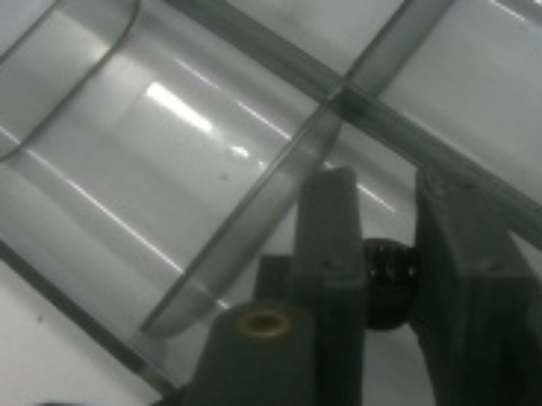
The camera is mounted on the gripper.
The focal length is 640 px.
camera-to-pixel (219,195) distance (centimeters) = 14.6
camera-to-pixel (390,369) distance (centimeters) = 13.1
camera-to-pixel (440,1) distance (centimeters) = 14.1
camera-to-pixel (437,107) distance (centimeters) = 14.4
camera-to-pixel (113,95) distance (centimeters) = 15.5
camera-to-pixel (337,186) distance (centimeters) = 9.3
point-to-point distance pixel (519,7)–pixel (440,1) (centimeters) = 2.3
